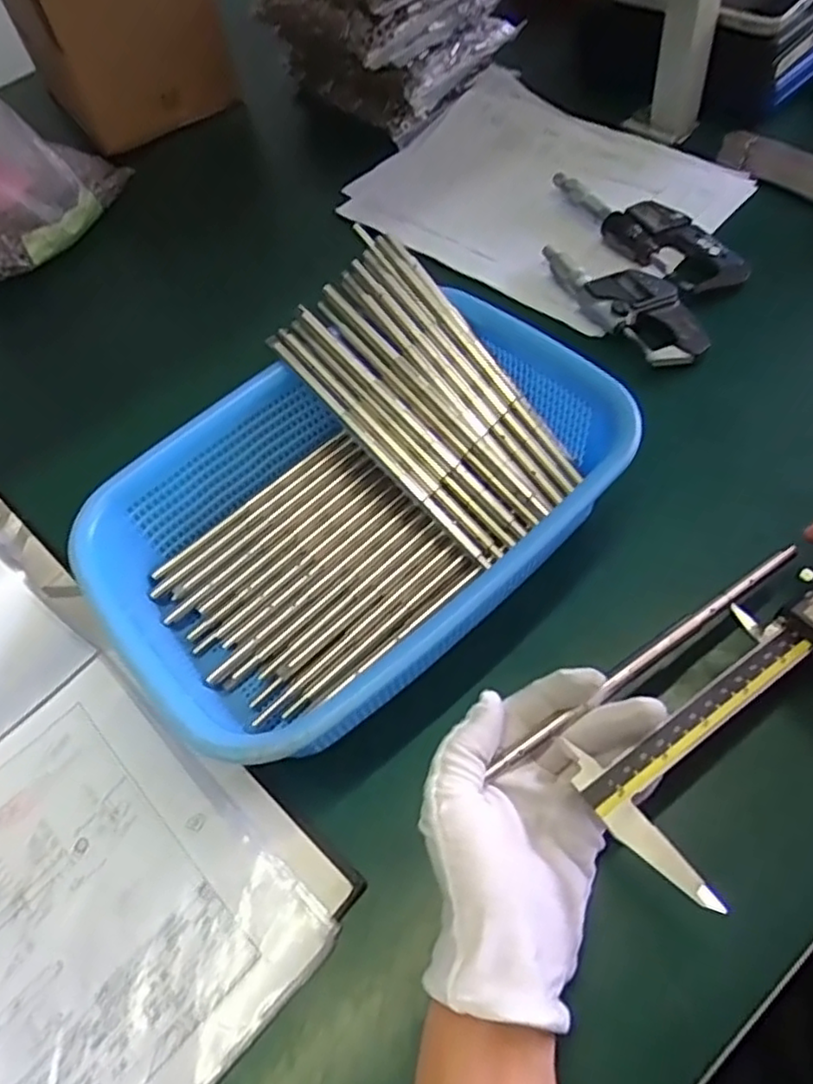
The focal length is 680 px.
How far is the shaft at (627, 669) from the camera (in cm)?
32.3
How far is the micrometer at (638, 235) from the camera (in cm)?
53.2
